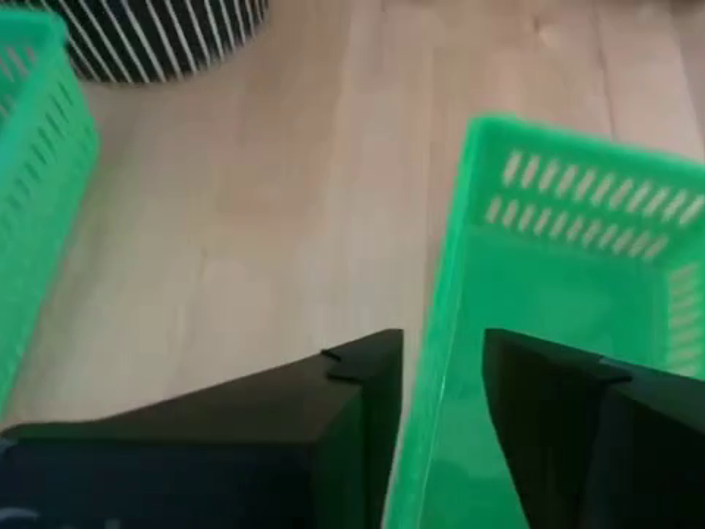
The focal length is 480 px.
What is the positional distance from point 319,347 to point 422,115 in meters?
0.111

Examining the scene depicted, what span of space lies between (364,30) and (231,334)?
0.515 ft

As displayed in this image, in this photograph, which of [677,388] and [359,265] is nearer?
[677,388]

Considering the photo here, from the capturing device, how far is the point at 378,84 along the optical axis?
21.6cm

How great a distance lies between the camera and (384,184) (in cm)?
19.4

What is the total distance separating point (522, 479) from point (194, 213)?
153 mm

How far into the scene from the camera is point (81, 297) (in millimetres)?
177

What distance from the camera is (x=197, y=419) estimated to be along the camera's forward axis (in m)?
0.044

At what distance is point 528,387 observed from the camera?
0.252ft

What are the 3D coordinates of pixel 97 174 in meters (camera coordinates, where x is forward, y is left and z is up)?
(0.198, 0.100, 0.036)

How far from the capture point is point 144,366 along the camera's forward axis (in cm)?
16.6

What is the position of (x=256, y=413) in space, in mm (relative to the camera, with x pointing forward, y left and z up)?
(46, 9, -14)

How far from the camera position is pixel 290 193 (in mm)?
193

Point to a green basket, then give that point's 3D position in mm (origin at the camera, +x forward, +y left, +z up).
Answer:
(619, 294), at (173, -103, -12)

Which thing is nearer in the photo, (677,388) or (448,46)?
(677,388)

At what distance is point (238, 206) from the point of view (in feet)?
0.627

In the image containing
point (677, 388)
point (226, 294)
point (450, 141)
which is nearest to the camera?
point (677, 388)

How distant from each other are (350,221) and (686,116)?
16.7cm
